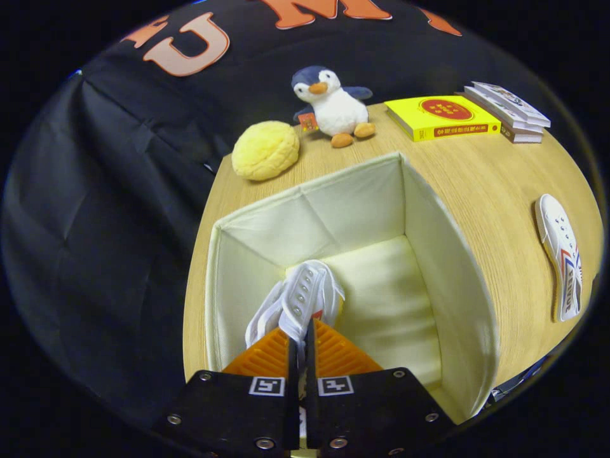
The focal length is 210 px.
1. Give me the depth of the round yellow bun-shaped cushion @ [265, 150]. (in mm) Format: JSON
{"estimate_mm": 387}
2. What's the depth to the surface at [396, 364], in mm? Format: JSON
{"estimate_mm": 190}
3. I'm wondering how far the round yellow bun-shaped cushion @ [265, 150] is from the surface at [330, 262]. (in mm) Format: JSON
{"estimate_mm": 277}
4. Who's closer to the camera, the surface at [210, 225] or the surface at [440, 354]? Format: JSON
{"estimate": "surface at [440, 354]"}
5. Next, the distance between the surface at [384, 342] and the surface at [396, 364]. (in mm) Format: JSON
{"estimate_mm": 42}
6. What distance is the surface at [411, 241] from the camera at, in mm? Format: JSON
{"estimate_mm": 248}
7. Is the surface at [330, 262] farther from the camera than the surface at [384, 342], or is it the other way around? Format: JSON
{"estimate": "surface at [330, 262]"}
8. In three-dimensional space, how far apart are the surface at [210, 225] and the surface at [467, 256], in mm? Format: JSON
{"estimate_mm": 543}
